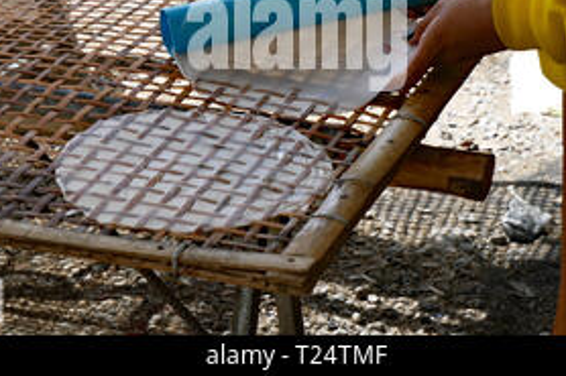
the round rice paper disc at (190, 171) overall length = 0.26 m
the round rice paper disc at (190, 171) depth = 1.70 m
